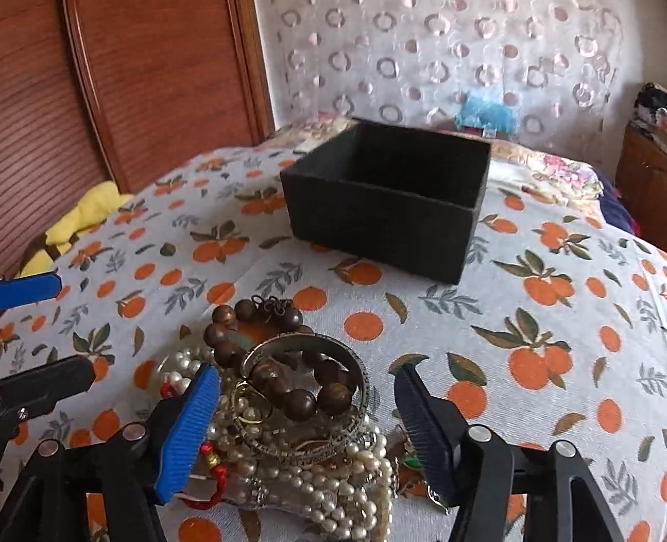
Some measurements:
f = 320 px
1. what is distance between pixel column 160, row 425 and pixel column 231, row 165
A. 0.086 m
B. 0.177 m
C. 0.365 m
C
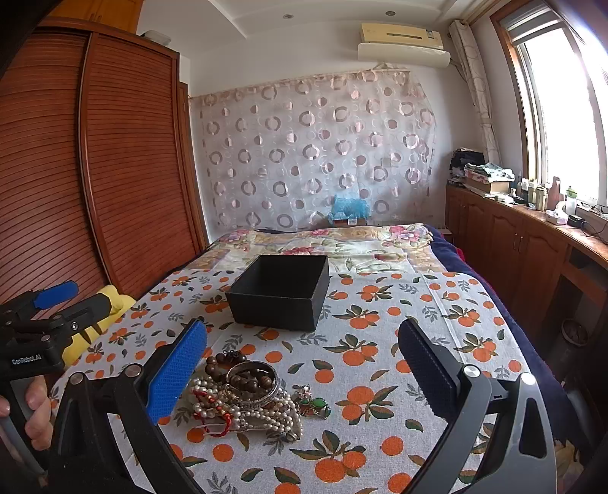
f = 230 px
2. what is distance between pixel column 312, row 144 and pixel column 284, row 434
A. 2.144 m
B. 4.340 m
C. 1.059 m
A
